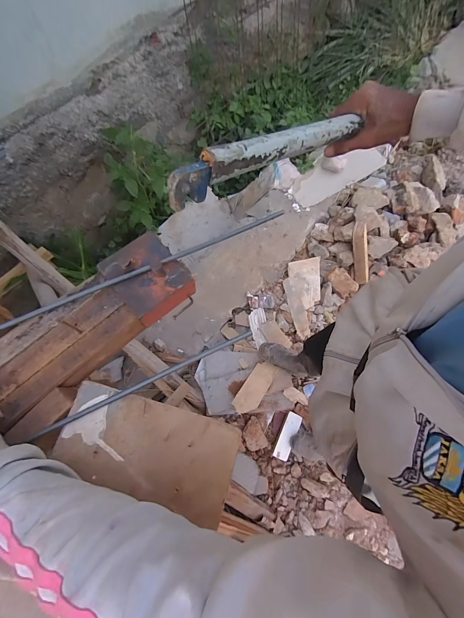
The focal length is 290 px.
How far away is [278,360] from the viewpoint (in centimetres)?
129.4

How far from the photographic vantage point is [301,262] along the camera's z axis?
1.472 m

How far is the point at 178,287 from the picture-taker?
38.8 cm

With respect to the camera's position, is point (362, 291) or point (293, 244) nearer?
point (362, 291)

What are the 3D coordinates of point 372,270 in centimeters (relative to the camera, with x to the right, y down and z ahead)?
(70.2, -19.3, 144.9)

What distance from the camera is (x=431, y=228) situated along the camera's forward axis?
150.9 cm

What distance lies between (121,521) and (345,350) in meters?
0.358

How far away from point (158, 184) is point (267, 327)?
0.879 metres

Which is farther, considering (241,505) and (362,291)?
(241,505)

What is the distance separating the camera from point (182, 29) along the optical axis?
1.349 metres

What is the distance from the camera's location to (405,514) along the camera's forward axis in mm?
170

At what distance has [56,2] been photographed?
3.485 feet

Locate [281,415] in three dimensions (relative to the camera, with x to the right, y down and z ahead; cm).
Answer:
(22.0, 47.7, 129.7)

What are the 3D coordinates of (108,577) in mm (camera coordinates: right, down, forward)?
(-82, 178, 192)

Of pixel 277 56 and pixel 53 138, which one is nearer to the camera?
pixel 53 138

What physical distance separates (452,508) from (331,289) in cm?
134.8

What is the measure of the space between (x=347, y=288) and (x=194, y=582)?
1.413m

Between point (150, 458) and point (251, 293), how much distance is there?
45.22 inches

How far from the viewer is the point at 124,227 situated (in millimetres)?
1687

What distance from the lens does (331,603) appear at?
148mm

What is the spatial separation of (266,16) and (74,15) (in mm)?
1079

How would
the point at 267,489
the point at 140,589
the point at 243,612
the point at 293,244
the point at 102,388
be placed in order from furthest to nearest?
the point at 293,244 > the point at 267,489 > the point at 102,388 > the point at 140,589 > the point at 243,612

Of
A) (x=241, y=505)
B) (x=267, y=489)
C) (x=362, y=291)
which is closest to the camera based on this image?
(x=362, y=291)
